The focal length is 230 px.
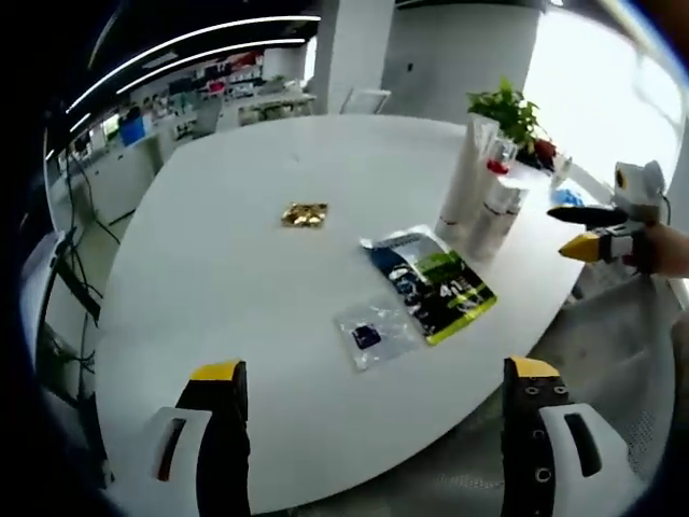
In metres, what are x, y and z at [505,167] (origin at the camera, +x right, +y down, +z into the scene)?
(0.191, -0.135, 0.253)

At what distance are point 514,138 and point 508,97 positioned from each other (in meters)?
0.204

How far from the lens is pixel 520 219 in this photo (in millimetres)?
421

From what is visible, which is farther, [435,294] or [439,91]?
[439,91]

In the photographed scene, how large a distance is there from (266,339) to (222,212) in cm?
25.1

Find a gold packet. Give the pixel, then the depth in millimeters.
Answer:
[304,214], 328 millimeters

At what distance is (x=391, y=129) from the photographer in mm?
795

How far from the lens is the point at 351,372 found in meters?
0.184

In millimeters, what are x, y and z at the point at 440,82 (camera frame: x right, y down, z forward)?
(891, -2208, 1994)

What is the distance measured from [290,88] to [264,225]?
14.880 ft

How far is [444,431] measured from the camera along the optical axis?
0.149 meters

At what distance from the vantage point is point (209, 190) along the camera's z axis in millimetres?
369

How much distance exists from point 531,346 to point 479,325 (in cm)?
8.0

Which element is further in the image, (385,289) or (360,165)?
(360,165)

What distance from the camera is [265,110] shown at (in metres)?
2.892

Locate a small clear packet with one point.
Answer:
(371, 334)

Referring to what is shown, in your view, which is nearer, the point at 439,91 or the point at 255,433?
the point at 255,433

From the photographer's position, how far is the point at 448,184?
0.469 m

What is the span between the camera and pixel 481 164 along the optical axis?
0.796 ft
